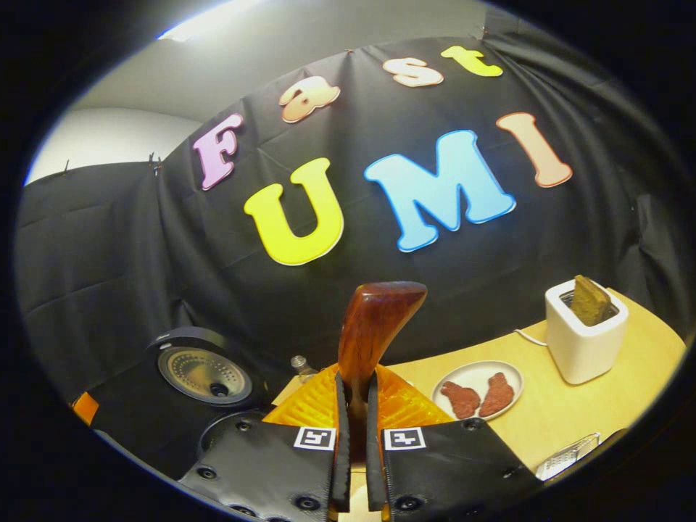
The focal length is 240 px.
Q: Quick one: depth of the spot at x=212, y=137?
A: About 0.763 m.
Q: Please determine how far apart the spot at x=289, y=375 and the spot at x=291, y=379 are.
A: Roughly 0.030 m in a straight line.
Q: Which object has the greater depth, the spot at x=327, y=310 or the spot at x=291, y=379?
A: I think the spot at x=291, y=379.
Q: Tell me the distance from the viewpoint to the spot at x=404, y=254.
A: That's 0.637 m.
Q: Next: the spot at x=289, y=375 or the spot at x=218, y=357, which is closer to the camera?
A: The spot at x=218, y=357, by the look of it.
